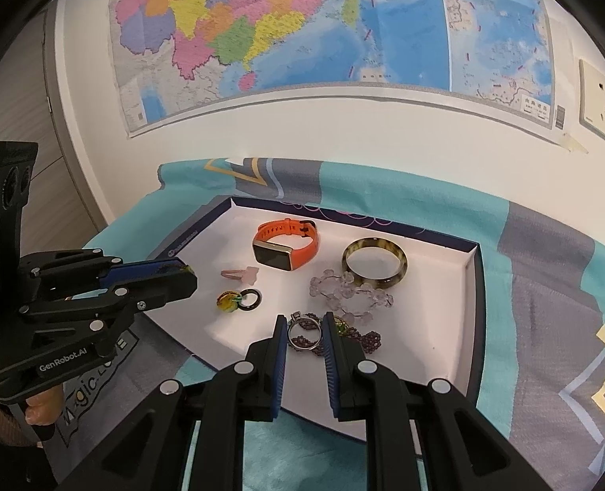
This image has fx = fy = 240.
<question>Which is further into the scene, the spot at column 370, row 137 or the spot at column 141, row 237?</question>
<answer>the spot at column 141, row 237</answer>
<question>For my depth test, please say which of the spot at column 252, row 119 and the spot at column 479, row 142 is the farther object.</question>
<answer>the spot at column 252, row 119</answer>
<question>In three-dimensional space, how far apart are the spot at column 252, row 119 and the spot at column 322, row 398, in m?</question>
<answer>approximately 0.376 meters</answer>
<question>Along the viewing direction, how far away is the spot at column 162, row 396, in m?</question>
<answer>approximately 0.056 meters</answer>
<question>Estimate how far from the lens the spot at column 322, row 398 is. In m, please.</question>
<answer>approximately 0.134 meters</answer>
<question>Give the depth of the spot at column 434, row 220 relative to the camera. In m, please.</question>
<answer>approximately 0.269 meters</answer>
